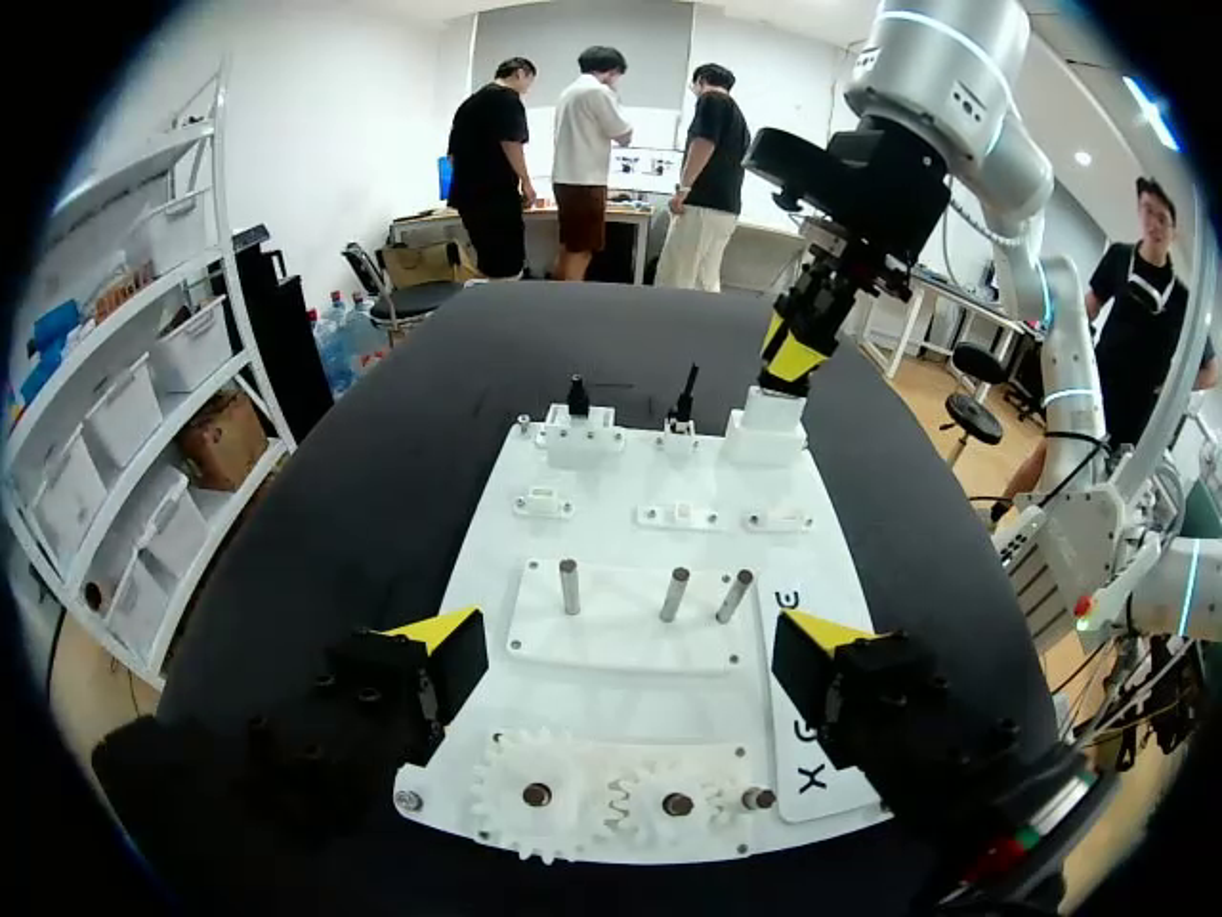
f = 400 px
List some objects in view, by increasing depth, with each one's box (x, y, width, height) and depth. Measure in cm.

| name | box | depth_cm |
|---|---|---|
| metal peg | [559, 558, 21, 57] | 17.4 |
| metal peg | [716, 569, 38, 56] | 17.5 |
| metal peg | [659, 567, 30, 56] | 17.5 |
| white assembly board | [395, 422, 493, 442] | 20.5 |

